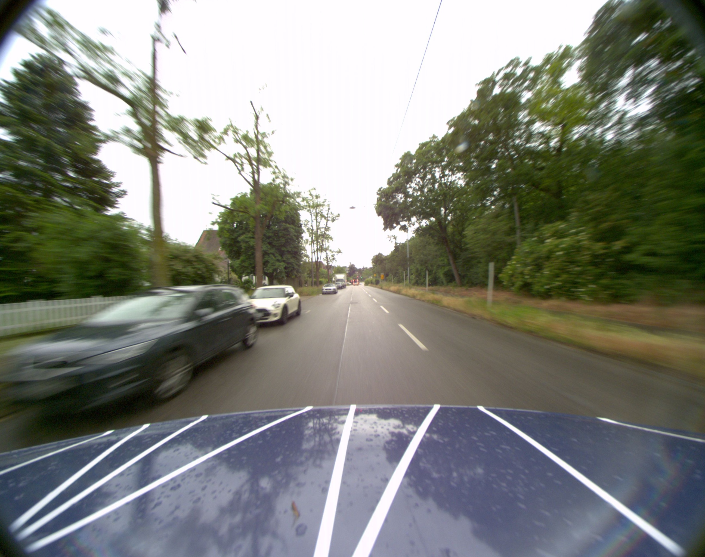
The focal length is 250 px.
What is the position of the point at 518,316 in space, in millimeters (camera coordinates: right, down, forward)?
(5092, 1107, 7675)

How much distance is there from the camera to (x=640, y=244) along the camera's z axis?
34.1 feet

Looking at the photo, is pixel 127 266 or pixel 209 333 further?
pixel 127 266

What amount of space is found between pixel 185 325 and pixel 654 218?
1816 centimetres

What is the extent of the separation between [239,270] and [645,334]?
38.0 metres

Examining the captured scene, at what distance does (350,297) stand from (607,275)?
57.7 feet

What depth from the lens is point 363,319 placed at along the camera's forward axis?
1028 cm

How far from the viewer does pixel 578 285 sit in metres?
13.2

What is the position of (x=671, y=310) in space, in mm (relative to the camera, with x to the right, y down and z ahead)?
(11079, 1010, 8630)

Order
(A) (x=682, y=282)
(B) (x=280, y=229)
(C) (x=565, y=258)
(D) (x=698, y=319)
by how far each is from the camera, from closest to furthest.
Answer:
(D) (x=698, y=319) → (A) (x=682, y=282) → (C) (x=565, y=258) → (B) (x=280, y=229)

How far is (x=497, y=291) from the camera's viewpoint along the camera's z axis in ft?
68.0

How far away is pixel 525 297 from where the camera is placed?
16.1m

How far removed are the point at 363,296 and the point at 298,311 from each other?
42.9ft

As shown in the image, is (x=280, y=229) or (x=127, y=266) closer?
(x=127, y=266)

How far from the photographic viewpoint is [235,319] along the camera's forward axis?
524 cm

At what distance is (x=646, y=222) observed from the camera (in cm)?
1145

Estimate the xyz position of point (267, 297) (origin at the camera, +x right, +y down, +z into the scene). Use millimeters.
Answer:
(-3582, 684, 10272)

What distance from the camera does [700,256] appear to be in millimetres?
8614

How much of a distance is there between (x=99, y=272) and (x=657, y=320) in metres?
18.3

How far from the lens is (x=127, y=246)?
9.74m

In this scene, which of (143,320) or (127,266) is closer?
(143,320)

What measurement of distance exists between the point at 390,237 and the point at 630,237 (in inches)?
2387

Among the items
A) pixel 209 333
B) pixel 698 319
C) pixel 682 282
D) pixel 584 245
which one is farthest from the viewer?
pixel 584 245
